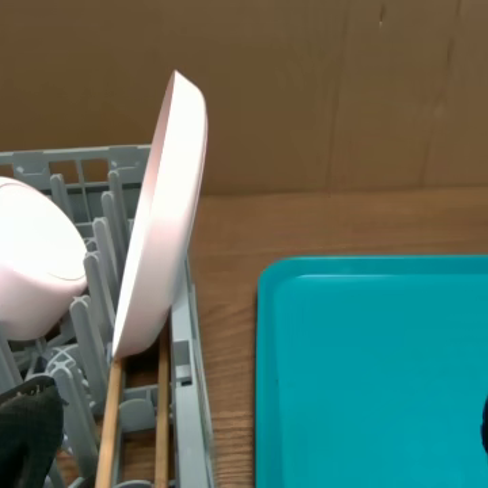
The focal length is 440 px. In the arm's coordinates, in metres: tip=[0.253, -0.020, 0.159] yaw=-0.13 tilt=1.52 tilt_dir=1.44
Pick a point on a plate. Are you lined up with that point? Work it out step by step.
Plate: pixel (167, 218)
Going straight down, the gripper lands: below the picture
Error right in the picture ≈ -0.051 m
Error up in the picture ≈ 0.119 m
Picture right, in the arm's axes = (cos(yaw), sin(yaw)) = (cos(-0.13), sin(-0.13)) = (0.992, -0.130)
Picture up, in the arm's axes = (-sin(yaw), cos(yaw)) = (0.130, 0.992)
Move = error right * picture right + error up * picture up = -0.051 * (0.992, -0.130) + 0.119 * (0.130, 0.992) = (-0.035, 0.125) m
Goal = tip + move = (0.253, -0.020) + (-0.035, 0.125) = (0.218, 0.105) m
Distance to move = sqrt((-0.035)^2 + 0.125^2) = 0.130 m
Lined up (within 0.02 m)? 0.130 >= 0.02, so no
